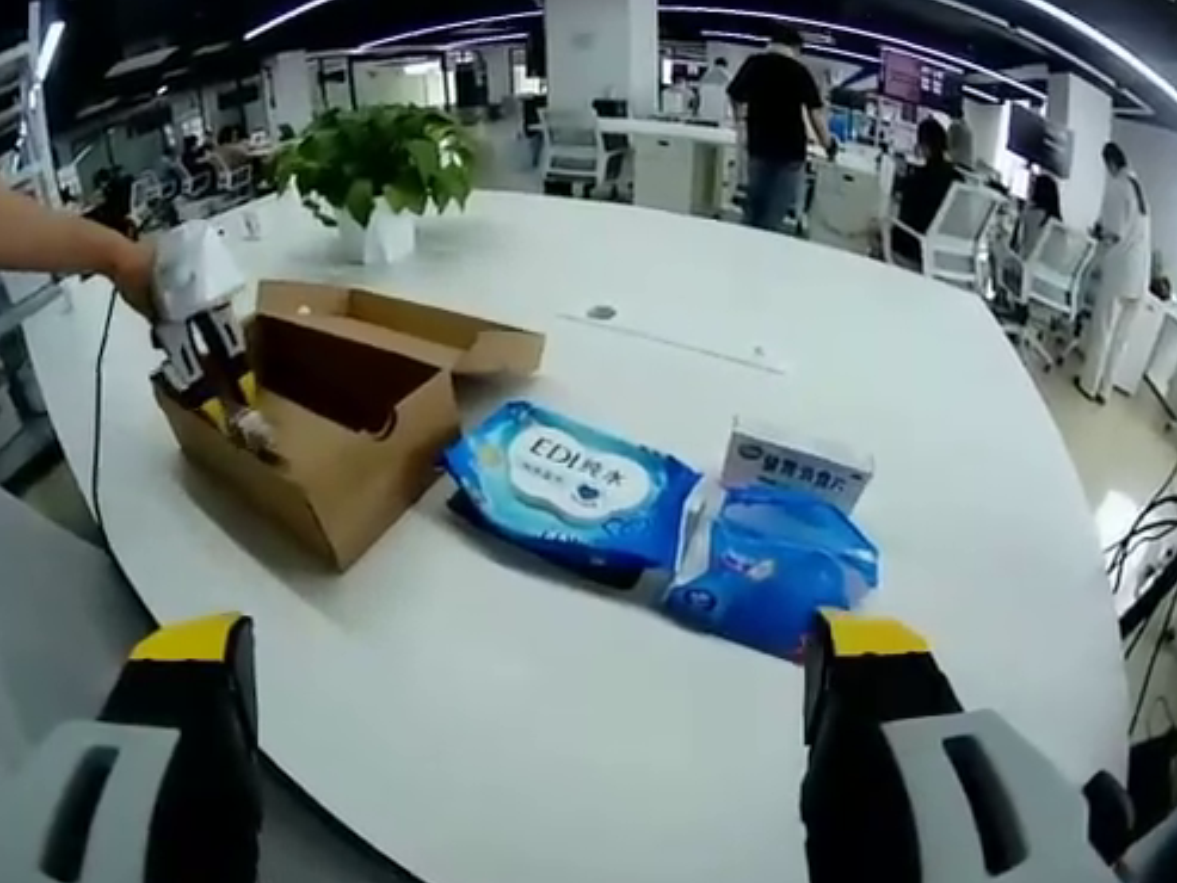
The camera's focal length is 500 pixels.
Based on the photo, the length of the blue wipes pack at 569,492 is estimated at 0.171 metres.
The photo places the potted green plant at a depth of 0.725 metres.
